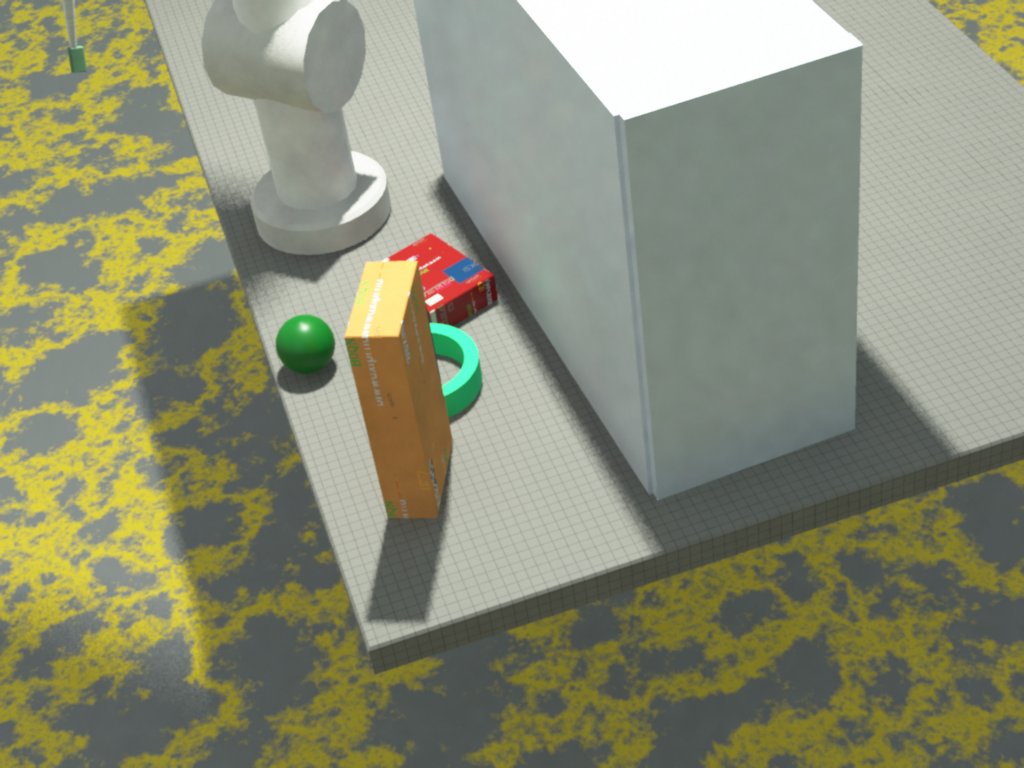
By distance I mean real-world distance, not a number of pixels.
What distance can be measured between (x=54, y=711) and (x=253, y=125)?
2.661 feet

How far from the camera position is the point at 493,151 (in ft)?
4.563

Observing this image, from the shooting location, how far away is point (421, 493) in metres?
1.263

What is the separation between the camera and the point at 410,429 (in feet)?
4.002

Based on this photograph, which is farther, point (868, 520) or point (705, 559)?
point (868, 520)

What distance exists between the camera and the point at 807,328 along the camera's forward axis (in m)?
1.214

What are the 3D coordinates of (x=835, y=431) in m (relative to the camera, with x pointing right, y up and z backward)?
(0.246, -0.036, -1.292)

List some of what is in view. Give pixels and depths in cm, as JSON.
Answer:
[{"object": "ball", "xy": [305, 344], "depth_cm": 139.1}]

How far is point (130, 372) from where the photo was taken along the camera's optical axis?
8.399 ft

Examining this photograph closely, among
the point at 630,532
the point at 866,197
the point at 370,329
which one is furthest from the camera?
the point at 866,197

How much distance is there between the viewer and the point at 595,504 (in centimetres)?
127.1

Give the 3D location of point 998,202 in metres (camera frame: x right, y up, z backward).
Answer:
(0.426, 0.159, -1.487)

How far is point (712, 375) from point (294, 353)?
0.371 m

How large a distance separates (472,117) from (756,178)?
37.6 centimetres

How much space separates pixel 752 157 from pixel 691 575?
109.8cm

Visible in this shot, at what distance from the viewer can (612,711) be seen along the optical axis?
6.509 feet

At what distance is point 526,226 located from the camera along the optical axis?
136.6 centimetres
